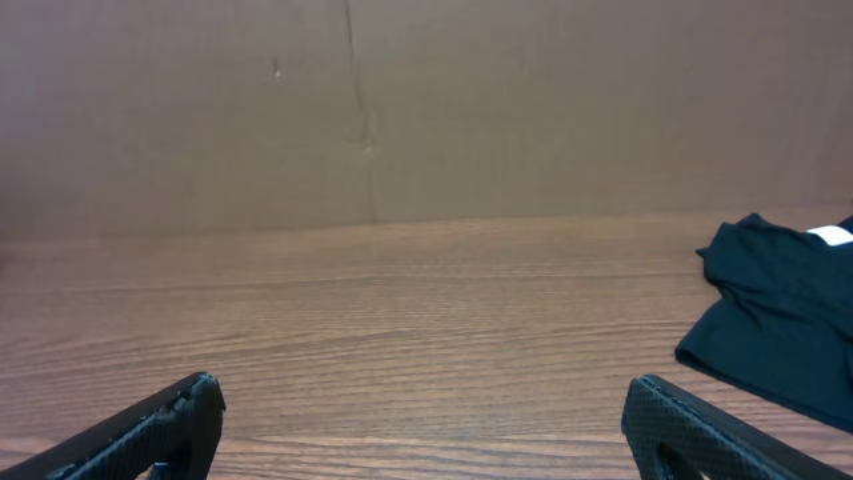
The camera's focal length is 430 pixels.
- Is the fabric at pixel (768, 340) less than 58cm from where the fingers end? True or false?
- true
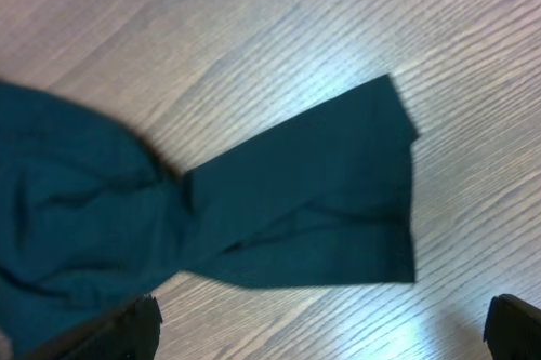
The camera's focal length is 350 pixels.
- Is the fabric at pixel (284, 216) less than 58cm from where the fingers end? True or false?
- true
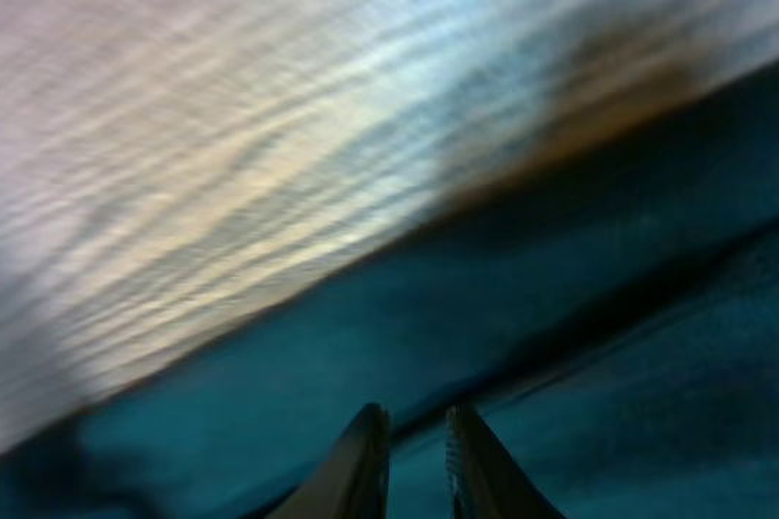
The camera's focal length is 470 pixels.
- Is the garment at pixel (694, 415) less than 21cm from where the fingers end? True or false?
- true
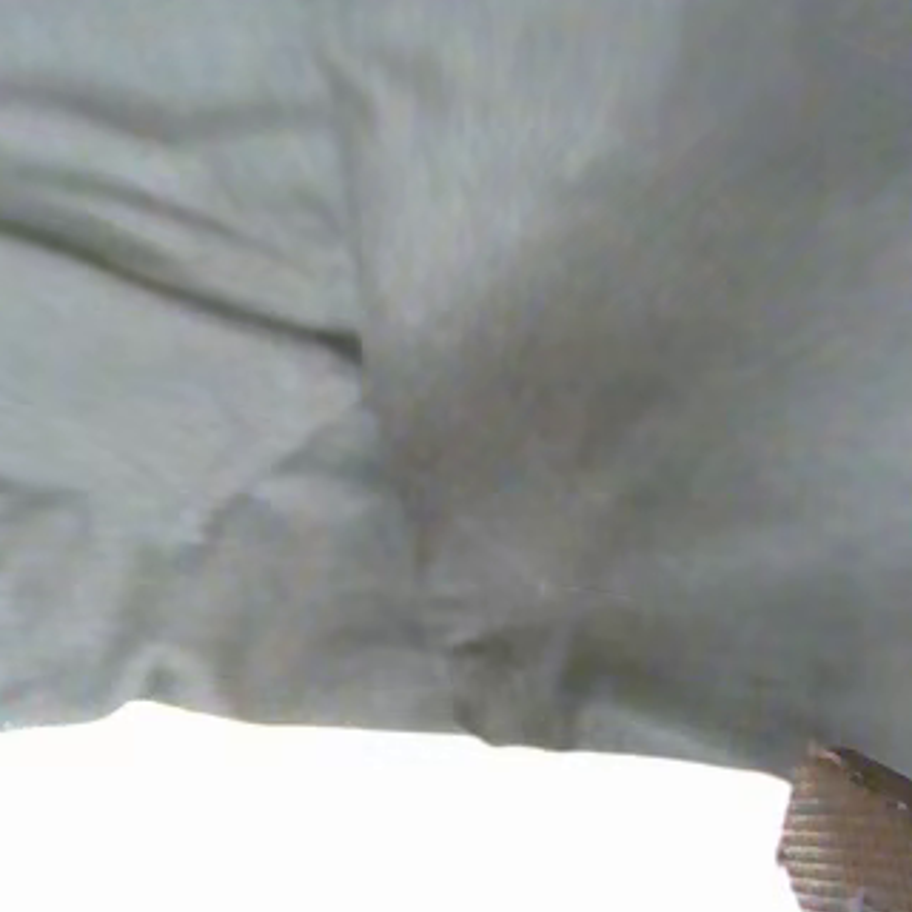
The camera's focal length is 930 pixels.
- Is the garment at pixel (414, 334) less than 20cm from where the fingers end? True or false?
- true
